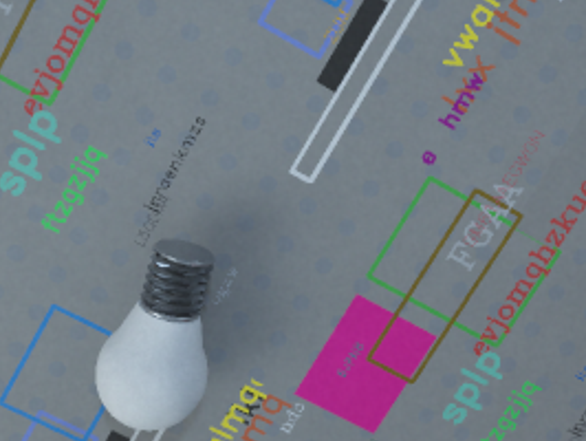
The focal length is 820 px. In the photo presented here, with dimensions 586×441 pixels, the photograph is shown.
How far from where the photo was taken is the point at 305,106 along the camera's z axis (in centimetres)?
34.1

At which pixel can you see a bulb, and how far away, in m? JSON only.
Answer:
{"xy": [159, 342], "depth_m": 0.323}

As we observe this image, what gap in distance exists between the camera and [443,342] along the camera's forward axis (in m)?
0.376

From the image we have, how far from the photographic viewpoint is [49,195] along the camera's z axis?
342 mm

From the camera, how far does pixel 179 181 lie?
0.345 m

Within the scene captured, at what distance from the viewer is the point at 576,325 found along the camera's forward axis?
1.242 ft

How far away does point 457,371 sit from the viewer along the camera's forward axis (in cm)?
38.0

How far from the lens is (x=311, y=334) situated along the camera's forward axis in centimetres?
36.9

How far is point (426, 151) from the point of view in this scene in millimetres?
350
